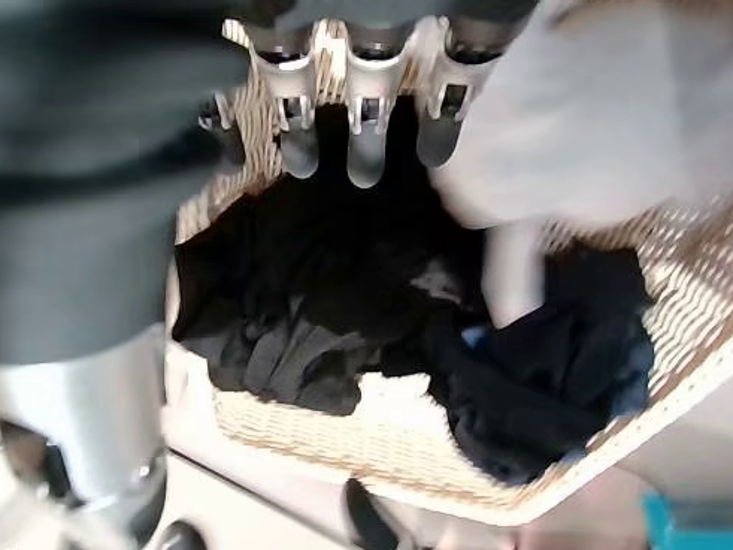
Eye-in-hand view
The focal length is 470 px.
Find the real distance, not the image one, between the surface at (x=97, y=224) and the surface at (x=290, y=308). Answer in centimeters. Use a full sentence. The distance separating the surface at (x=97, y=224) and the surface at (x=290, y=308) is roughly 31.1 centimeters.
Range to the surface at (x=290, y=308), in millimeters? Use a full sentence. From the viewpoint of this photo, the surface at (x=290, y=308) is 366 millimeters away.
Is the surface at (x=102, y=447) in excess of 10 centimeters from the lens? no
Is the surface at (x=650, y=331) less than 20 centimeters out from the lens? no
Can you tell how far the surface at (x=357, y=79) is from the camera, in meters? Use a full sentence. Measured from the camera, the surface at (x=357, y=79) is 0.135 meters away.
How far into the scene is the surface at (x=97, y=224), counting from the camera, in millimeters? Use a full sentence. The surface at (x=97, y=224) lies at roughly 57 millimeters from the camera.
